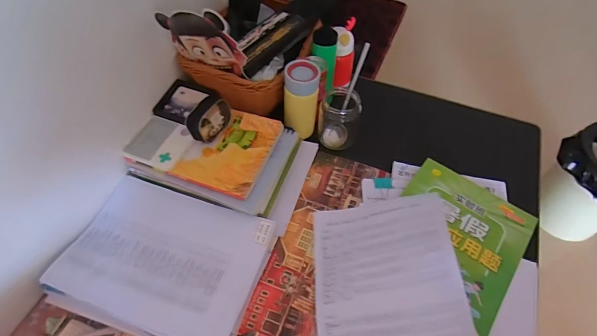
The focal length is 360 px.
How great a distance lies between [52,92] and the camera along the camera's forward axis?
1.673ft

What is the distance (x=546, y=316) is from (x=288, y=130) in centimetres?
92.8

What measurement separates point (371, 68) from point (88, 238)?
114.9cm

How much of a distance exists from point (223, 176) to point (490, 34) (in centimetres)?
143.7

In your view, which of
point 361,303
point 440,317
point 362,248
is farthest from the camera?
point 362,248

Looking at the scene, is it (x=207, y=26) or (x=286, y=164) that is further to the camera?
(x=286, y=164)

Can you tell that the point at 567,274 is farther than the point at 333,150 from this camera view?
Yes

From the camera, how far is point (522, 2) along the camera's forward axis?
1.397 meters

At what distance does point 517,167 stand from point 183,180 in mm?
671

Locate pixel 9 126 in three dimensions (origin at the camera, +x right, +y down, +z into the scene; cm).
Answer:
(-37.3, -5.3, 45.9)

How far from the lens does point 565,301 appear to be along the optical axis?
3.175 ft

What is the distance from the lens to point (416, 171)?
66.9cm

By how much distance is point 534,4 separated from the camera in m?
1.371

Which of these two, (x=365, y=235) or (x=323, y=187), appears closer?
(x=365, y=235)

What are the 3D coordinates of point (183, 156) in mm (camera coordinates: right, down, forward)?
(-198, -19, 613)

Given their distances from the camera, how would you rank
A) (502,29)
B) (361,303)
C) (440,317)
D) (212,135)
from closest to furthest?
(440,317) → (361,303) → (212,135) → (502,29)

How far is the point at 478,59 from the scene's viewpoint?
1.556 m

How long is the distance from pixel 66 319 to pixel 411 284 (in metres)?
0.505

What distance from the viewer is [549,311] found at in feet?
3.275

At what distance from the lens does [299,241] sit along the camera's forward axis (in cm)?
60.2

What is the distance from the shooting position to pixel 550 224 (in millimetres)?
1044

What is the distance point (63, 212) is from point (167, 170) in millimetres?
167

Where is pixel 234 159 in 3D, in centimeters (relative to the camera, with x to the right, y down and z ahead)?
(-11.1, -1.4, 61.6)
